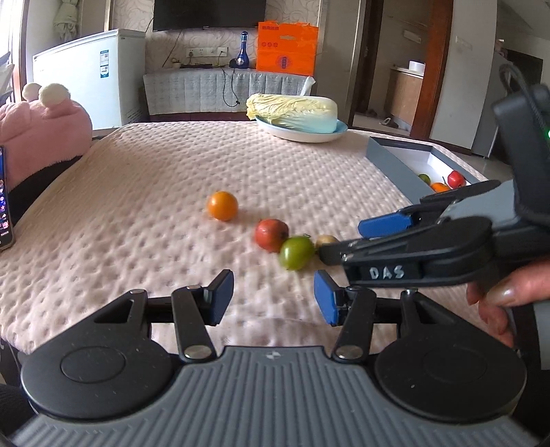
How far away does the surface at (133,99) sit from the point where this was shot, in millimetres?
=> 1550 mm
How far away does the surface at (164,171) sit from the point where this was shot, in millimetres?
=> 348 mm
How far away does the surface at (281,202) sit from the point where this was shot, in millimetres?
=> 307 mm
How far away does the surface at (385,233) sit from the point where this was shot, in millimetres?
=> 217 mm
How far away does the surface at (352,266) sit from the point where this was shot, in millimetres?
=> 144 mm
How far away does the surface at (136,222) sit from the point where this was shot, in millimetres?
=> 249 mm
